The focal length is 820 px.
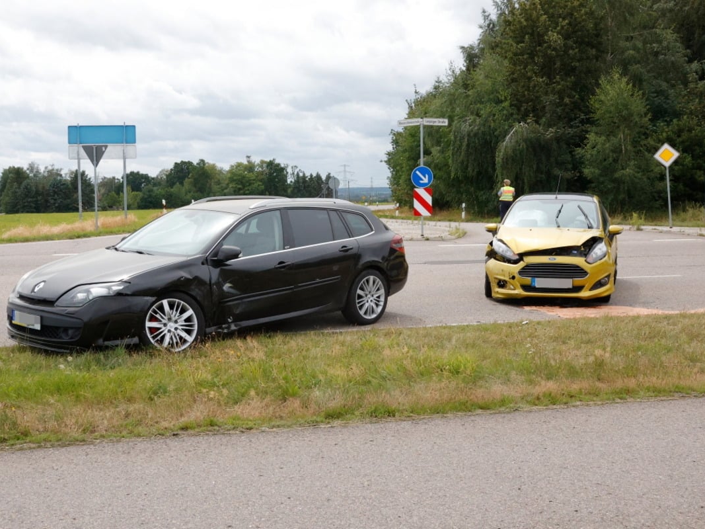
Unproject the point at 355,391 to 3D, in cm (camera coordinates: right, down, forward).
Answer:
(2, 97, 622)

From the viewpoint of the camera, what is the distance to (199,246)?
8.37 meters

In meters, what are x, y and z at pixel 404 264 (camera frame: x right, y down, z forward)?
(0.66, 0.00, 10.42)

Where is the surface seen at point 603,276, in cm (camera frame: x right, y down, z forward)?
(346, 17, 1131)

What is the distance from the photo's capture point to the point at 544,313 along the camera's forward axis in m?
11.0

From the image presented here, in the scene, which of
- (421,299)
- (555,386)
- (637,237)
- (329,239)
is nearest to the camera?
(555,386)

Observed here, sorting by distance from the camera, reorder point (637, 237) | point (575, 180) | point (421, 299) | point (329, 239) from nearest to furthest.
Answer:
point (329, 239) < point (421, 299) < point (637, 237) < point (575, 180)

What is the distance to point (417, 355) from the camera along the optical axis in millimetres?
7343

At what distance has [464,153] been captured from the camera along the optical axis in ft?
148

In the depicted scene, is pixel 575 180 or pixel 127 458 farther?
pixel 575 180

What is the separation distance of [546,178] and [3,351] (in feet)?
128

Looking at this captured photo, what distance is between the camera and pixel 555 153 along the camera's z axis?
43.8 metres

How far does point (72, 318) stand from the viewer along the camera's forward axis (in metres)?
7.28

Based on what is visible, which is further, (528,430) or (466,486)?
(528,430)

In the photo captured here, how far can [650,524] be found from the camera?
3.83 metres

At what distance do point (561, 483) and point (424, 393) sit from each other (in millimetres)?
1889

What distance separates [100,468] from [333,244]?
519cm

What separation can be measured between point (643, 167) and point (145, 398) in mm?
38693

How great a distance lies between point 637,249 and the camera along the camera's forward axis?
67.2 ft

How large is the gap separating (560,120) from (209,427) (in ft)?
138

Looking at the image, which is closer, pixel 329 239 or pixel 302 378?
pixel 302 378

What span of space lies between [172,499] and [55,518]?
56 cm

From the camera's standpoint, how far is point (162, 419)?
555 cm
